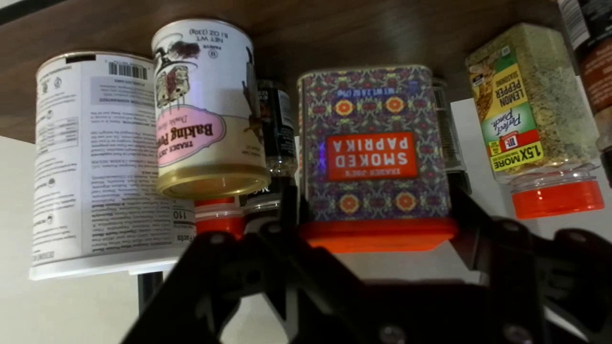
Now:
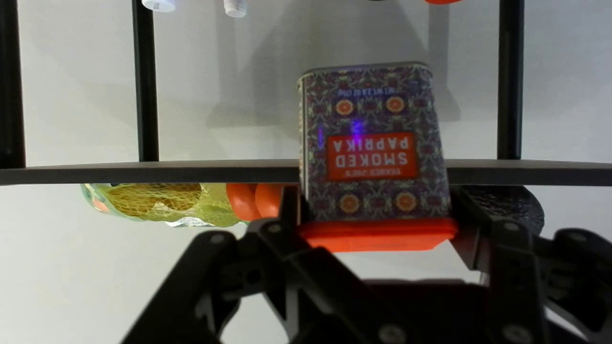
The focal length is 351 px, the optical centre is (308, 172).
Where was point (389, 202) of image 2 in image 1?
moved
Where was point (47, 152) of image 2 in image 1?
out of view
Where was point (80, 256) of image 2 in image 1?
out of view
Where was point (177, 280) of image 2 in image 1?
on the gripper
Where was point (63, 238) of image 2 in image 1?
out of view
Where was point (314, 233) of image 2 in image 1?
moved
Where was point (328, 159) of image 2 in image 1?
moved
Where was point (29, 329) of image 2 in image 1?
out of view
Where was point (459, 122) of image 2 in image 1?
hidden
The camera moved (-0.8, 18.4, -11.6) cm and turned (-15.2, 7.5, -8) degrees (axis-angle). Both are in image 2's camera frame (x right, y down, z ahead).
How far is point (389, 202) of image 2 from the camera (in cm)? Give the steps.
Match in image 1: it moved, so can't triangulate
Depth by eye ~ 13.7 cm
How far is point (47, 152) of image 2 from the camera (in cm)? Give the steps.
Match in image 1: out of view, so can't triangulate
Depth by eye ~ 72.1 cm
